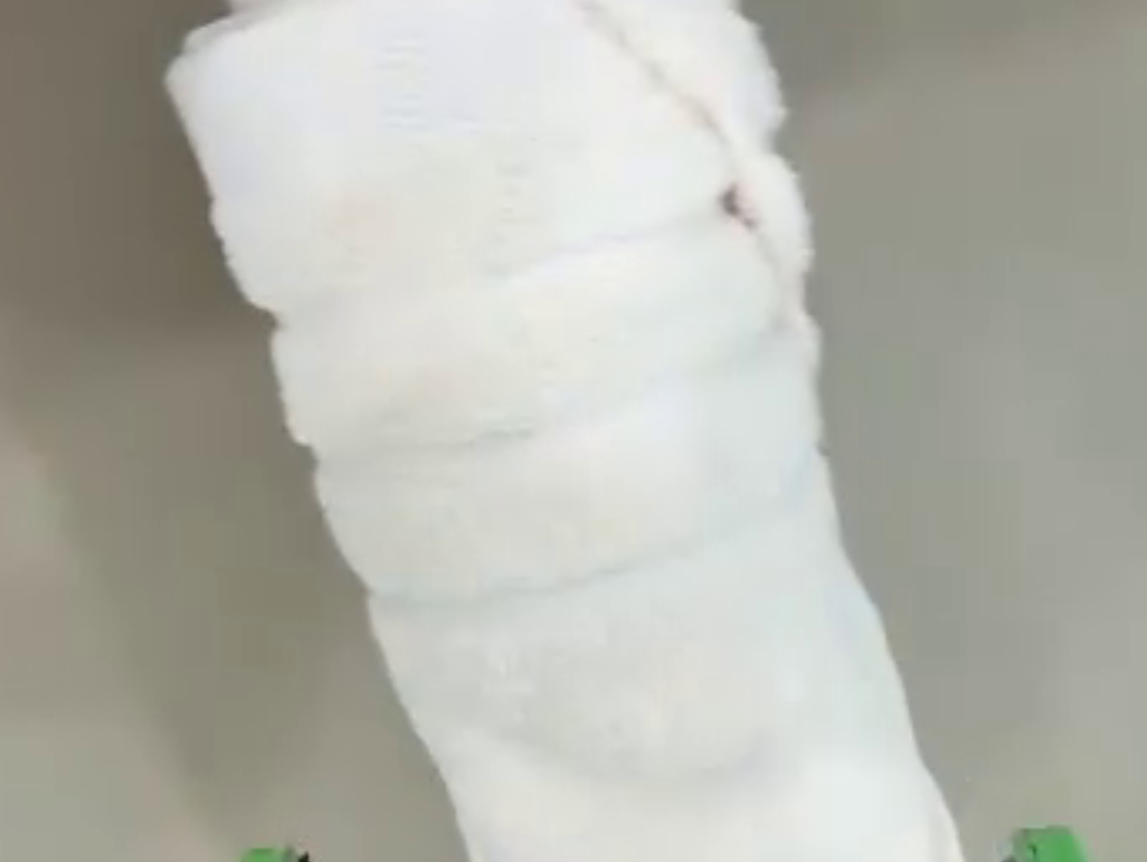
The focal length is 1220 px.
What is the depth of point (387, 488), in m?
0.149
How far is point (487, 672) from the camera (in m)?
0.158
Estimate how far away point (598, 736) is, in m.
0.158
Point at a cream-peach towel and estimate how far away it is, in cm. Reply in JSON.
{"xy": [581, 518], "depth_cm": 14.8}
